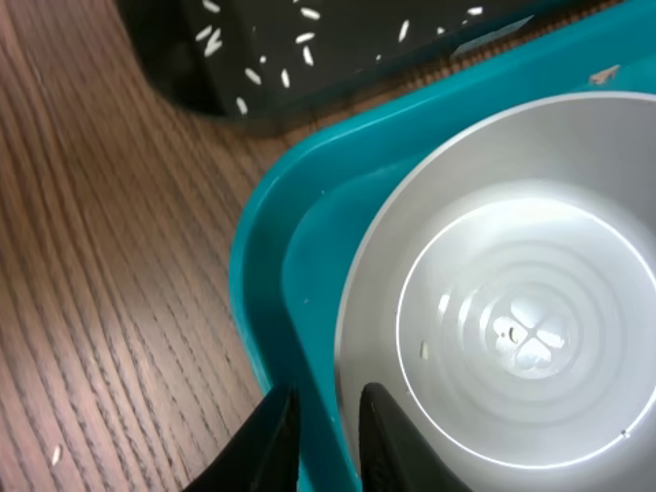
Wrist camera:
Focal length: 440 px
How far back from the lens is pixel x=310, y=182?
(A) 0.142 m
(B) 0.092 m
(A) 0.142 m
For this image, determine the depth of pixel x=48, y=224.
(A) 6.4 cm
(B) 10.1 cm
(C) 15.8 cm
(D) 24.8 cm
(C) 15.8 cm
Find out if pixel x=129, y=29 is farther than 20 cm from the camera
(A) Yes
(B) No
(B) No
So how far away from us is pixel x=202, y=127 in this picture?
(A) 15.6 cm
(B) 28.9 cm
(A) 15.6 cm
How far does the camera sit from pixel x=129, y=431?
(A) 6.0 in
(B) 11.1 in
(A) 6.0 in
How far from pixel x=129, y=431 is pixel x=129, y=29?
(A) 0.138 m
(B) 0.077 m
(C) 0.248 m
(A) 0.138 m
